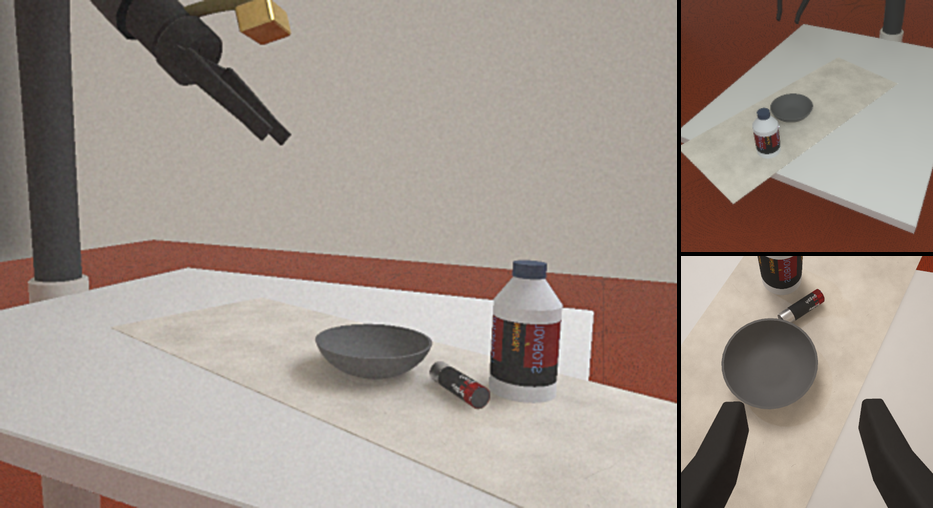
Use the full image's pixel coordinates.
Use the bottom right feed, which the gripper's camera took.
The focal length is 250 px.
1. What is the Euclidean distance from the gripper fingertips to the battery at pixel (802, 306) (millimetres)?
~279 mm
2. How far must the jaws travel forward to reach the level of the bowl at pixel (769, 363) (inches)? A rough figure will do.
~9 in
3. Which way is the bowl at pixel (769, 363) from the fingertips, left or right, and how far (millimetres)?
left: 43 mm
